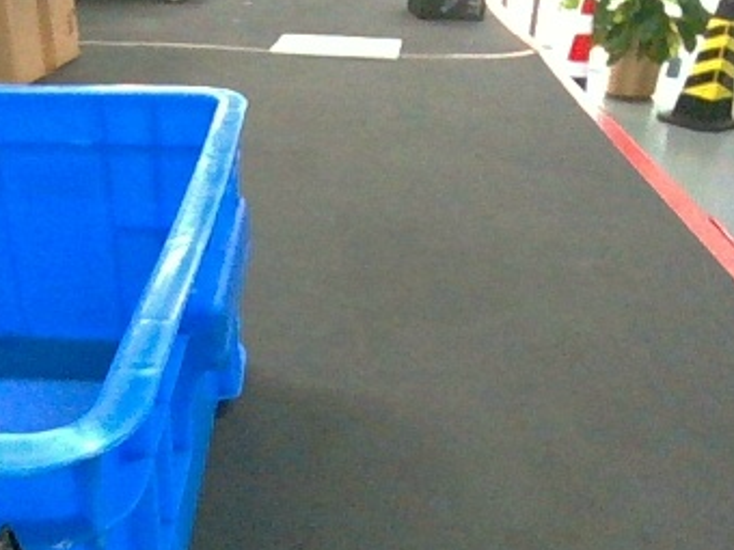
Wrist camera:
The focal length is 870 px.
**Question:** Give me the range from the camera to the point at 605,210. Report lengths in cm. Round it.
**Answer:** 88 cm

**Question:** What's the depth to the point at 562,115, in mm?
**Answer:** 1206 mm

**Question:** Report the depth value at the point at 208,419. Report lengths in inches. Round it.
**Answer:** 15 in

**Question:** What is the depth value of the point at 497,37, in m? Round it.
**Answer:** 1.76 m

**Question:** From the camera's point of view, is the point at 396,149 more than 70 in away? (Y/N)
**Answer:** N

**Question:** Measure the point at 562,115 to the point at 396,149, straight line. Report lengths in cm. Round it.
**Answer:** 30 cm

